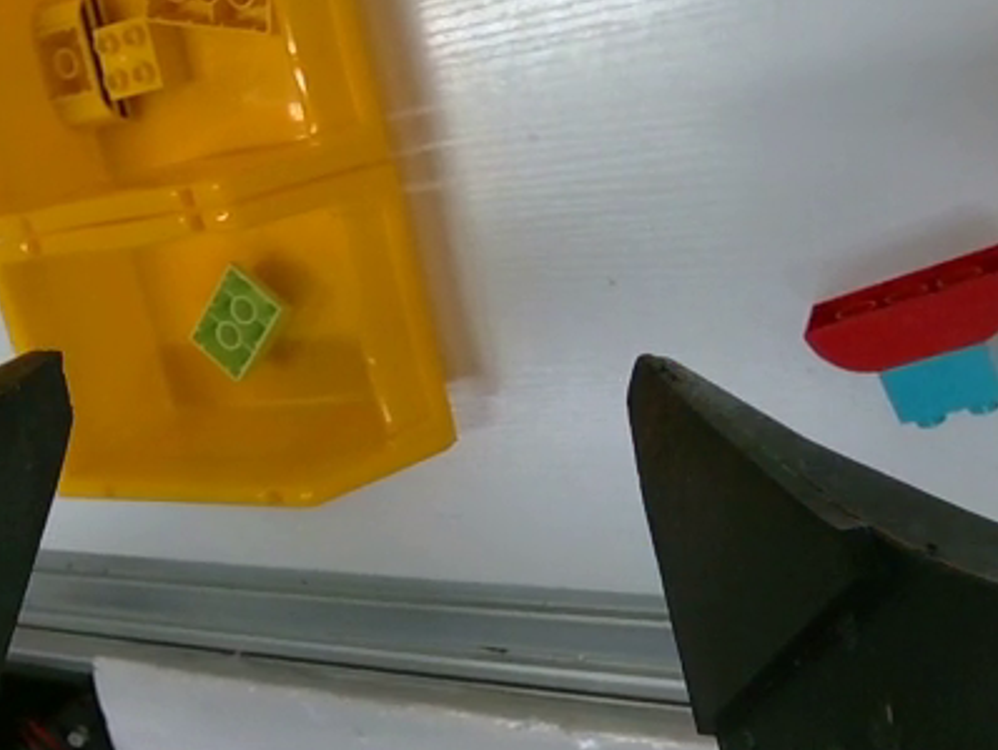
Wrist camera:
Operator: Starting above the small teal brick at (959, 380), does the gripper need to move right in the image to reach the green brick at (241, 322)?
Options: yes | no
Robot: no
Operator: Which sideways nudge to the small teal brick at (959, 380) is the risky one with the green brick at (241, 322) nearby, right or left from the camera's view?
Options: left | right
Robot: left
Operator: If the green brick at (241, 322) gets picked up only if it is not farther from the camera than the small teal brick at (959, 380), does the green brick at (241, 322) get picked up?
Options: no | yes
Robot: no
